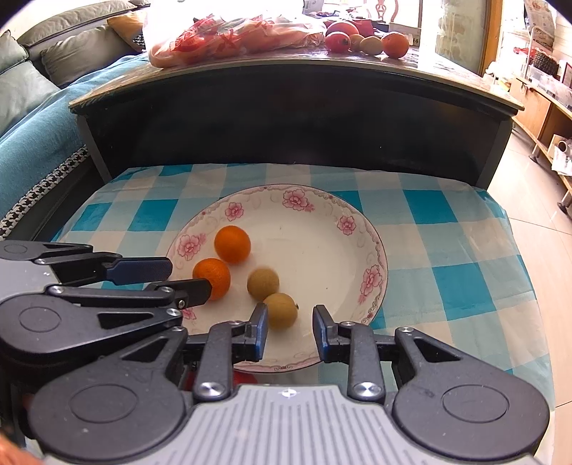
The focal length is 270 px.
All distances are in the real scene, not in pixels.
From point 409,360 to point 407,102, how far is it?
275 millimetres

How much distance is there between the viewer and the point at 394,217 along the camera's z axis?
0.269m

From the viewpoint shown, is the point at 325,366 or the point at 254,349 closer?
the point at 254,349

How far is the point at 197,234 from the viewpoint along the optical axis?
9.52 inches

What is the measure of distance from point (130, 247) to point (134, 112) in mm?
202

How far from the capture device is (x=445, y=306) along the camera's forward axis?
198mm

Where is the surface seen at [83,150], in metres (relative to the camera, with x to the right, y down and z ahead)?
(-0.390, -0.189, 0.370)

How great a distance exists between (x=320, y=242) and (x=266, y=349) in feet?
0.362

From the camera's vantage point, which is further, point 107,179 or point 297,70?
point 107,179

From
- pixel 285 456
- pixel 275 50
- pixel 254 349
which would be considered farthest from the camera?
pixel 275 50

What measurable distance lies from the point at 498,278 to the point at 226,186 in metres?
0.330

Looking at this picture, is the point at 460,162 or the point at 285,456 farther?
the point at 460,162

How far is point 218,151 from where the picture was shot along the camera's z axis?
339 mm

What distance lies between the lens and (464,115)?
0.227 meters

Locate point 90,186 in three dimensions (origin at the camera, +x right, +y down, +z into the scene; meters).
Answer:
(-0.393, -0.124, 0.412)

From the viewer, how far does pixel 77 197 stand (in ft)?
1.275

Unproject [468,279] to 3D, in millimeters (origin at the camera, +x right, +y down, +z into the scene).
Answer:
(172, 28, 209)

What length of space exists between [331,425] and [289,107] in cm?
30.4

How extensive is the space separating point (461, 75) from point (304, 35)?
210mm

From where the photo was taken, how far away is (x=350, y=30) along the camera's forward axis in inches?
9.97

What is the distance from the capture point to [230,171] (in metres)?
0.342

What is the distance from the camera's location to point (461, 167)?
0.930 ft

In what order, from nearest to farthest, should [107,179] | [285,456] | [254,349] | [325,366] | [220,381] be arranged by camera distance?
1. [285,456]
2. [220,381]
3. [254,349]
4. [325,366]
5. [107,179]
